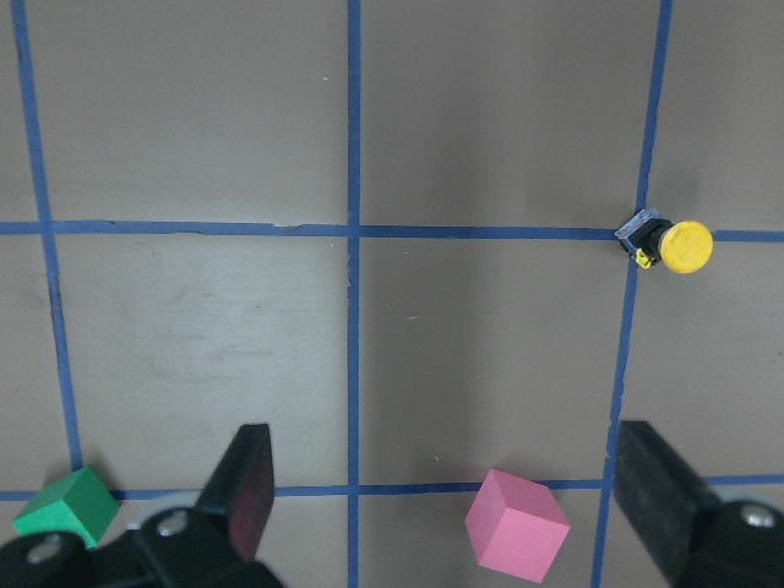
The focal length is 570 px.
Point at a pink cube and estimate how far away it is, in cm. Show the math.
Pixel: (518, 539)
Opposite edges: (469, 511), (563, 542)
Apparent span = sqrt((563 - 469)^2 + (542 - 511)^2) = 99 px
True span: about 8.7 cm
Distance from the camera = focal length * true span / apparent span = 570 * 8.7 / 99 = 50.1 cm
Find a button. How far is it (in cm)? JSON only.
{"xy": [669, 241], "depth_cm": 41.3}
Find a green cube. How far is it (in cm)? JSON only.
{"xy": [67, 508], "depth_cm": 46.0}
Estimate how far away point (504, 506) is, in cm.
47.7
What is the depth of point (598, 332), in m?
0.51
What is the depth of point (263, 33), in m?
0.43
